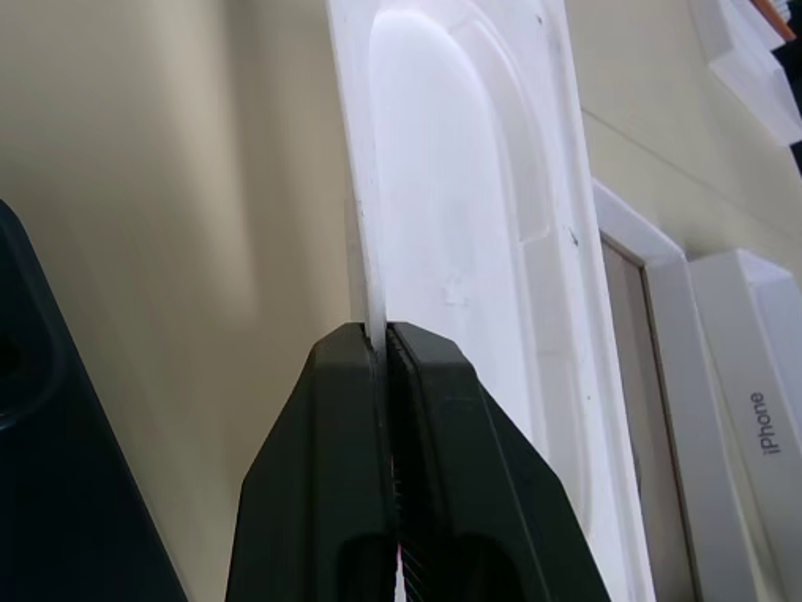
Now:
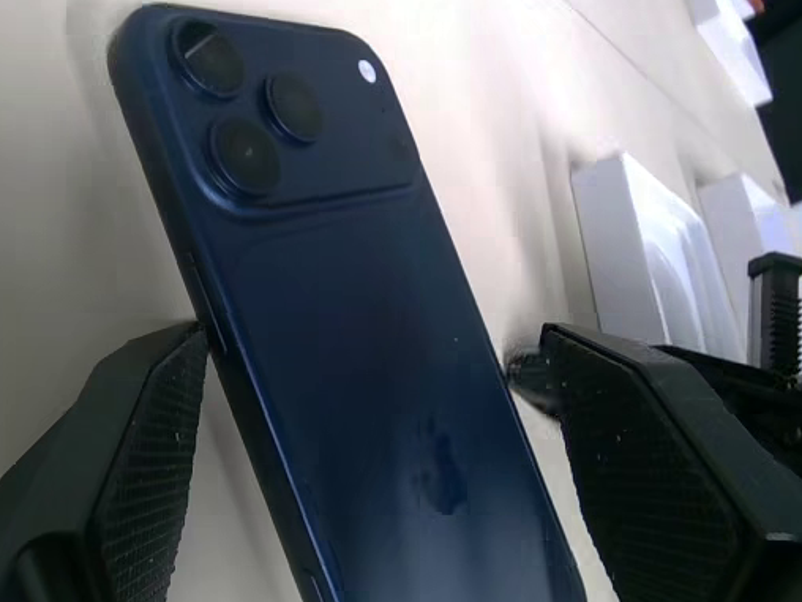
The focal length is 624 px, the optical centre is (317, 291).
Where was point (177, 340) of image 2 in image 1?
on the gripper
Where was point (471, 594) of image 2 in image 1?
out of view
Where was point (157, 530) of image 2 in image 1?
on the gripper
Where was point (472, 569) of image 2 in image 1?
out of view
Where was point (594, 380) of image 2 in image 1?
on the gripper
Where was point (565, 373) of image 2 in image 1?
on the gripper
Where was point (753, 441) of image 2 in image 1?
on the gripper
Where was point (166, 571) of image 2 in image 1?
on the gripper
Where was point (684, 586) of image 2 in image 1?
on the gripper
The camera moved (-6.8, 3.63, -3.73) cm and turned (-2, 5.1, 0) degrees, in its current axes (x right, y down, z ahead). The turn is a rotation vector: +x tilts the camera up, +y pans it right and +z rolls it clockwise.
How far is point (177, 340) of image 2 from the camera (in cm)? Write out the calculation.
Match in image 1: it moves with the camera, so can't triangulate
Estimated depth ≈ 9.4 cm
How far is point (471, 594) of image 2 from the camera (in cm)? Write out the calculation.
Match in image 1: out of view, so can't triangulate
Estimated depth ≈ 11.7 cm
